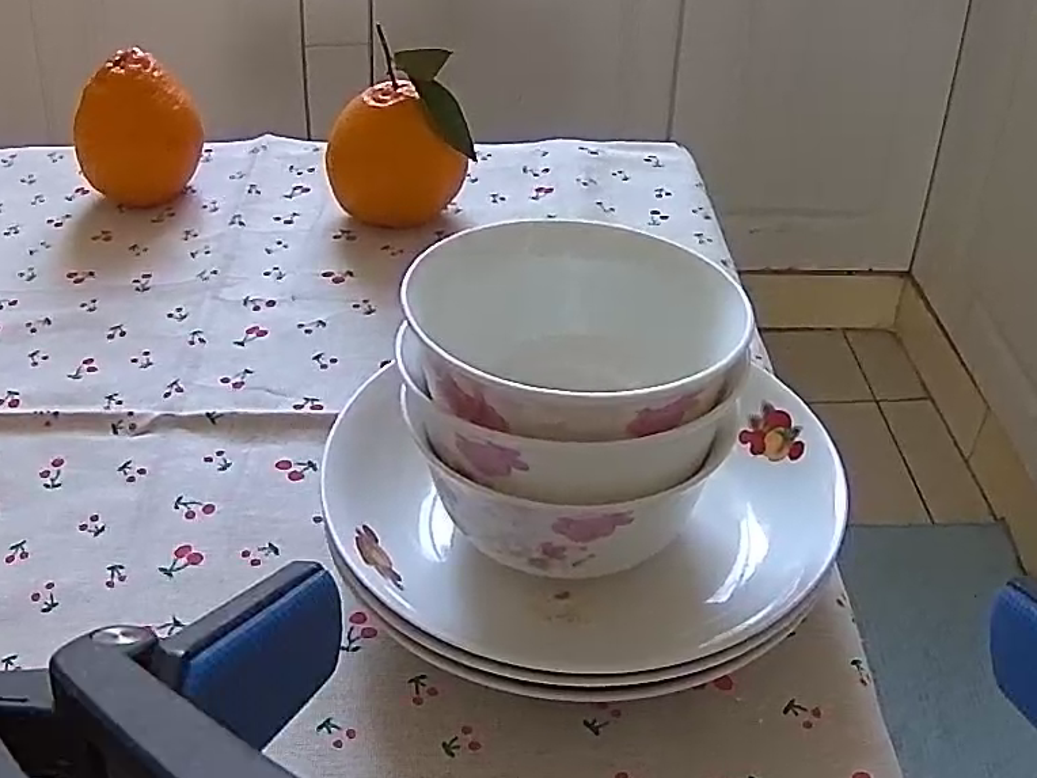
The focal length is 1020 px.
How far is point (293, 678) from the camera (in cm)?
11.4
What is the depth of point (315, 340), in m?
0.46
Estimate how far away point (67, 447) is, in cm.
38.1
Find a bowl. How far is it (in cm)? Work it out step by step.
Pixel: (549, 329)
Endpoints: (413, 329), (752, 329)
Apparent span = 752 - 413 = 339 px
Physical span ≈ 10.5 cm
Depth = focal length × physical span / apparent span = 1020 × 10.5 / 339 = 31.6 cm
